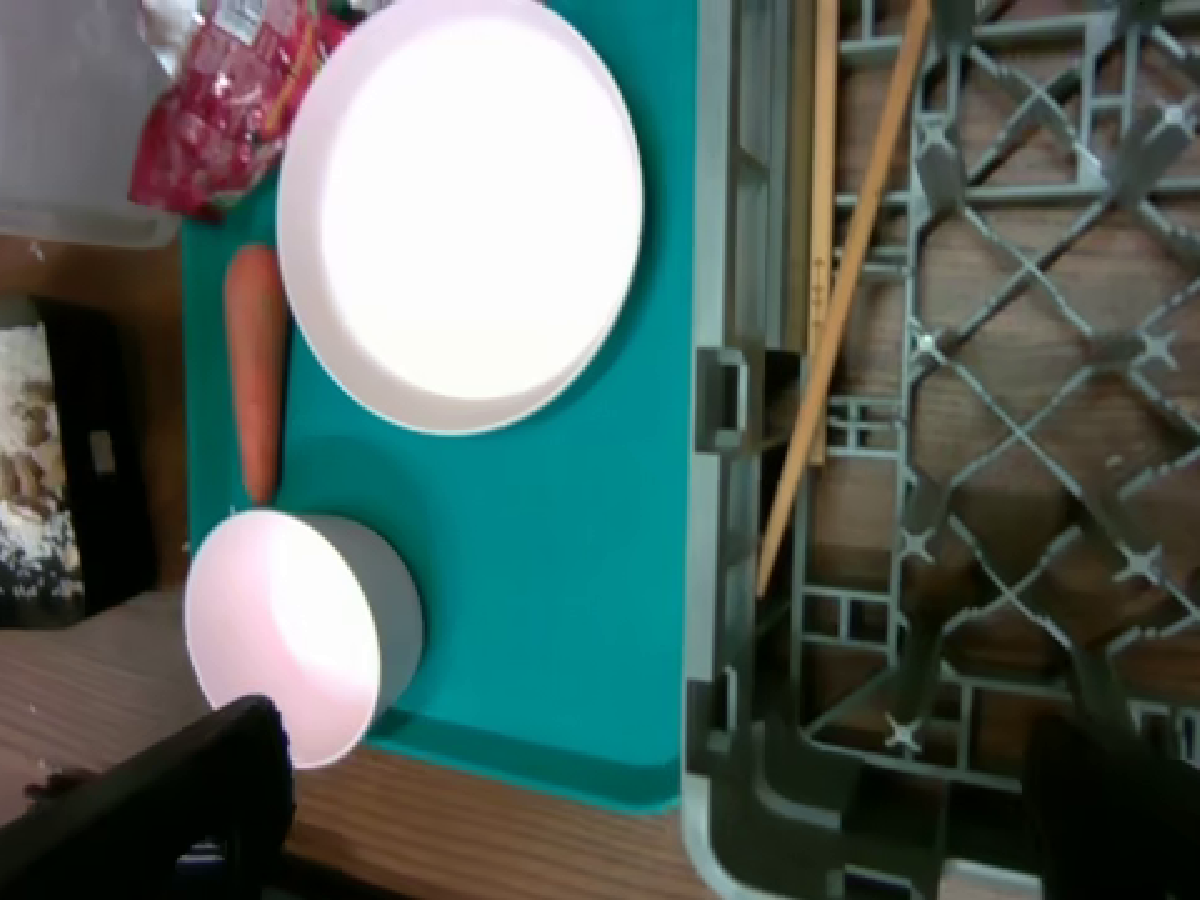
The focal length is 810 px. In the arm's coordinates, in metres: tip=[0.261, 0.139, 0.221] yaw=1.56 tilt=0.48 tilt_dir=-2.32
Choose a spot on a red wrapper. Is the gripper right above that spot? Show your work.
Red wrapper: pixel (221, 116)
Where the gripper would land: (875, 479)
Offset right in the image ≈ -0.310 m
Offset up in the image ≈ 0.159 m
Image right, in the arm's axes = (cos(yaw), sin(yaw)) = (cos(1.56), sin(1.56)) = (0.011, 1.000)
Image up, in the arm's axes = (-sin(yaw), cos(yaw)) = (-1.000, 0.011)
Move = offset right * image right + offset up * image up = -0.310 * (0.011, 1.000) + 0.159 * (-1.000, 0.011) = (-0.162, -0.308) m
Target = tip + move = (0.261, 0.139) + (-0.162, -0.308) = (0.099, -0.169) m
Distance to move = sqrt((-0.162)^2 + (-0.308)^2) = 0.348 m
Lined up (within 0.02 m)? 0.348 >= 0.02, so no
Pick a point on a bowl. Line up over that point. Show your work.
Bowl: pixel (303, 611)
Where the gripper would land: (875, 479)
Offset right in the image ≈ -0.282 m
Offset up in the image ≈ -0.087 m
Image right, in the arm's axes = (cos(yaw), sin(yaw)) = (cos(1.56), sin(1.56)) = (0.011, 1.000)
Image up, in the arm's axes = (-sin(yaw), cos(yaw)) = (-1.000, 0.011)
Move = offset right * image right + offset up * image up = -0.282 * (0.011, 1.000) + (-0.087) * (-1.000, 0.011) = (0.084, -0.283) m
Target = tip + move = (0.261, 0.139) + (0.084, -0.283) = (0.345, -0.144) m
Distance to move = sqrt(0.084^2 + (-0.283)^2) = 0.295 m
Lined up already (within 0.02 m)? 0.295 >= 0.02, so no
